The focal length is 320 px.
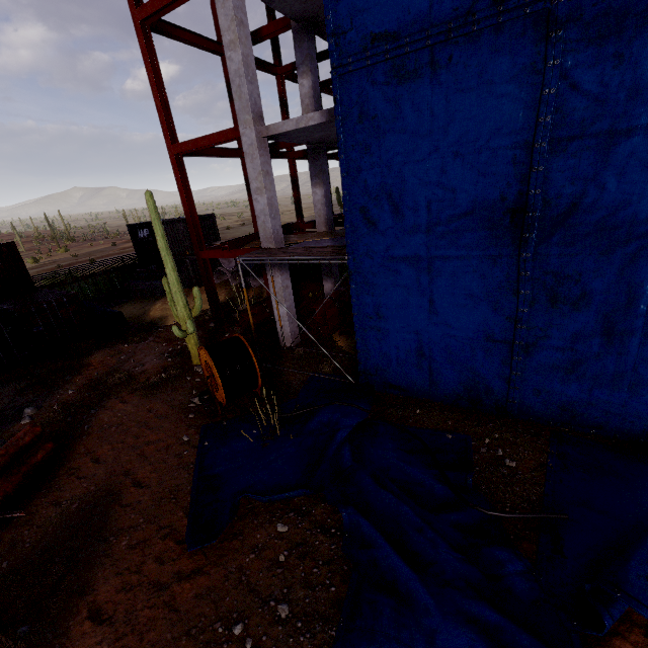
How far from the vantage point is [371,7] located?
6156mm

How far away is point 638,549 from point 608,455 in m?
2.27

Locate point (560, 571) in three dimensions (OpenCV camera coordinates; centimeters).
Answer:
(352, 368, 482)

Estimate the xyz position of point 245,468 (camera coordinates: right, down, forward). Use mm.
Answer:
(-1795, 3300, 7410)

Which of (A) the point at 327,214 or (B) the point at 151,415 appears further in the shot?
(A) the point at 327,214

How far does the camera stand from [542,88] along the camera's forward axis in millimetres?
5445

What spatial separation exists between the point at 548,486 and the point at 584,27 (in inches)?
303

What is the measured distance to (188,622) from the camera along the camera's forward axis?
4836mm

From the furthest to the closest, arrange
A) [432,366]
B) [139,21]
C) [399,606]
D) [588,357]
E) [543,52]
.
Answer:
[139,21] > [432,366] > [588,357] > [543,52] > [399,606]

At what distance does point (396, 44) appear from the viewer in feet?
20.3

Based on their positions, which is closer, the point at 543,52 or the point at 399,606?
the point at 399,606

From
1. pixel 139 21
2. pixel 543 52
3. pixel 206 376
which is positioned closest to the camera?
pixel 543 52

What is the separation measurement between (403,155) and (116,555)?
958cm

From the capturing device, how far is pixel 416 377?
8.80 metres

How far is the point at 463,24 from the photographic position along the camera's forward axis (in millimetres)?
5621

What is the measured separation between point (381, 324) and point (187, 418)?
6.25 m

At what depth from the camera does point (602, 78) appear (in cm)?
507

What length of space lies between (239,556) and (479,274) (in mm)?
7188

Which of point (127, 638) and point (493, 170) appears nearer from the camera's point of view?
point (127, 638)

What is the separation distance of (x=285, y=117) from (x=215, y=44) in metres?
4.92

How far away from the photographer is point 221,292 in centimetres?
2112

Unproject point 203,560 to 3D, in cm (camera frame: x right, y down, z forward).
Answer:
(-211, 413, 566)

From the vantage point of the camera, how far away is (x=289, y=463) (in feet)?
24.2
